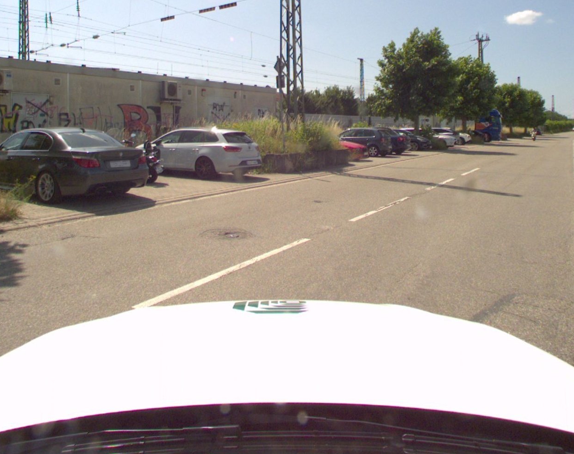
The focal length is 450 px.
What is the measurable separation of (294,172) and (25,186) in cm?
876

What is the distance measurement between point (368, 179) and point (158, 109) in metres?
9.22

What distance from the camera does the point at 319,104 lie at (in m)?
66.7

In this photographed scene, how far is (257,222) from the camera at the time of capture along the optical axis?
743 cm

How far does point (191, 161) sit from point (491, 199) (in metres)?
7.69

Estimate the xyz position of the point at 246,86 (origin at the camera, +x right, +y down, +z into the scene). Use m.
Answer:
(-2.09, -6.98, 21.85)

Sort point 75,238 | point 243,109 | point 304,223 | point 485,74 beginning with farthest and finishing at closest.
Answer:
point 485,74 > point 243,109 > point 304,223 > point 75,238

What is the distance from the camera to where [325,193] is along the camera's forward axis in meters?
10.8

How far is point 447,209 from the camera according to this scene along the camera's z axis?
895 centimetres

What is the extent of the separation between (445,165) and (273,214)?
13295 millimetres

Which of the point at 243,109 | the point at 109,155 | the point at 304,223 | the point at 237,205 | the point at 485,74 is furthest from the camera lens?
the point at 485,74

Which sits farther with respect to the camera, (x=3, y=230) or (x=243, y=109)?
(x=243, y=109)

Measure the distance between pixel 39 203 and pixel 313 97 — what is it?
63450mm

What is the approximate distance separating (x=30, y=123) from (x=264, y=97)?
1237cm

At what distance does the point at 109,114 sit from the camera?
15.9 metres

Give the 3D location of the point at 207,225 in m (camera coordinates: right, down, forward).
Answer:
(-1.29, -0.04, 7.25)

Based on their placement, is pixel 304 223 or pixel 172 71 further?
pixel 172 71

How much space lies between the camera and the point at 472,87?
42.8m

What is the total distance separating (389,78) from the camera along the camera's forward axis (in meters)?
31.6

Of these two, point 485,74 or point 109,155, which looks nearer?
point 109,155

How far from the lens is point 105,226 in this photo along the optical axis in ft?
22.8

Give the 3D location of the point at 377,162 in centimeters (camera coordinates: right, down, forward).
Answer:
(395, -281, 1971)

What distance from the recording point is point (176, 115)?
60.6ft
